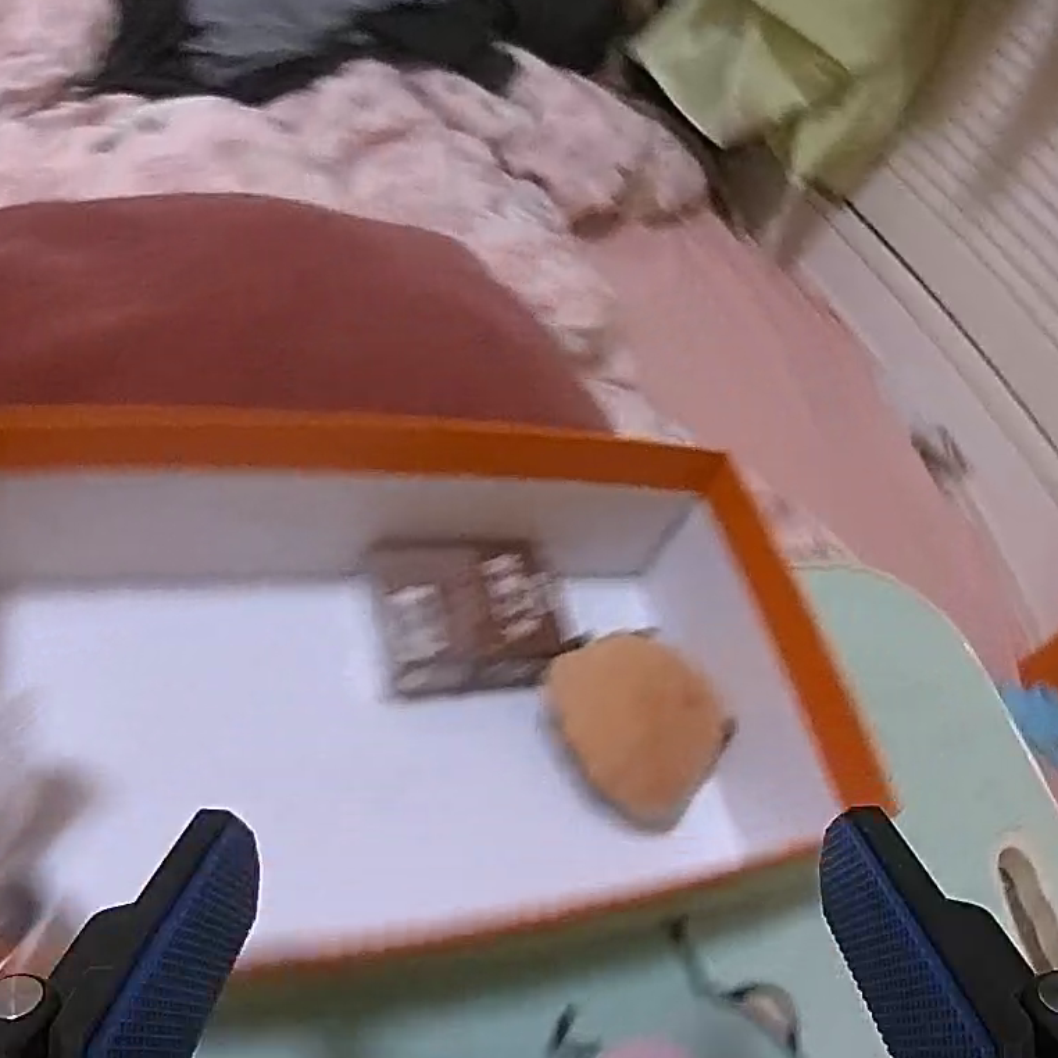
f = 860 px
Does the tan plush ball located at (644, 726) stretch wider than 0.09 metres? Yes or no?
no
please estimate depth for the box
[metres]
roughly 0.227 metres
